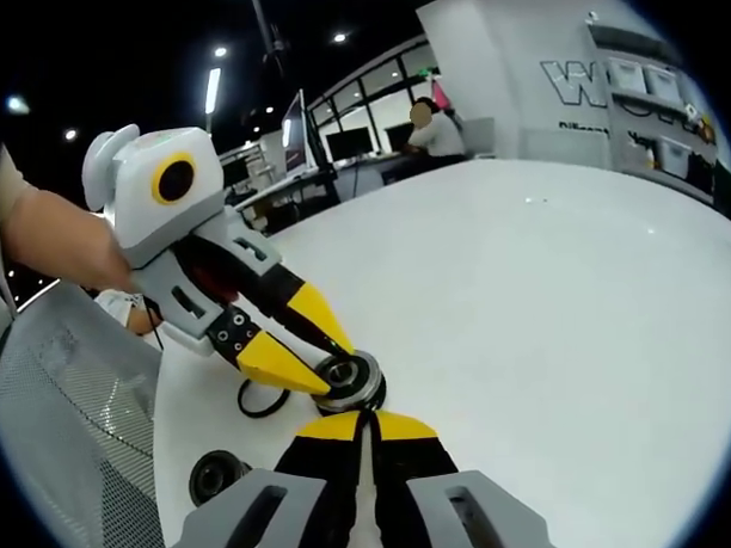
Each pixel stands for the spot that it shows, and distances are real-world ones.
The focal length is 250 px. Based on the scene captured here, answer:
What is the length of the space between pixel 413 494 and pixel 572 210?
42.5 centimetres

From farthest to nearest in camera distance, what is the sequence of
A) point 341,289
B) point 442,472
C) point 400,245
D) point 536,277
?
point 400,245, point 341,289, point 536,277, point 442,472

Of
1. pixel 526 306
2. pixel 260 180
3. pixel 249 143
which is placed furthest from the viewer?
pixel 249 143

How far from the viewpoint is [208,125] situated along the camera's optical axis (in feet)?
9.554

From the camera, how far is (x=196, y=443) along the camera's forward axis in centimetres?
11.9

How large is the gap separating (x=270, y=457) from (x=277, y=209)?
3270mm

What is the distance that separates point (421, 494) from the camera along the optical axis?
0.042 metres

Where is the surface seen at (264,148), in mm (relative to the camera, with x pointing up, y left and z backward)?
(2524, 2004, -4328)

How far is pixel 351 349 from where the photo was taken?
0.139 meters

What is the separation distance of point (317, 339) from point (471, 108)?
2467 millimetres

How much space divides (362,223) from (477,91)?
220.7 cm

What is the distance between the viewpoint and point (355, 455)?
0.068 m

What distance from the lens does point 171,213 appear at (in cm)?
10.1

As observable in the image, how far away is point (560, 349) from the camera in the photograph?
11.9 centimetres

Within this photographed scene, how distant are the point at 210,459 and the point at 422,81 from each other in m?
3.773

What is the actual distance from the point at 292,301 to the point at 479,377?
0.378 feet

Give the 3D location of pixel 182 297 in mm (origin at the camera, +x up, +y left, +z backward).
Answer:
(-12, 101, -113)

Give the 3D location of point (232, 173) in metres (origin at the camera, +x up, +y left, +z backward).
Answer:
(1.356, 1.767, -2.852)

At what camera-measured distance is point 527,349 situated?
13.0cm

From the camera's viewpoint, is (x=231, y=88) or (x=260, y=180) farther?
(x=260, y=180)

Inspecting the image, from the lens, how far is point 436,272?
238mm

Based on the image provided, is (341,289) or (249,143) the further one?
(249,143)
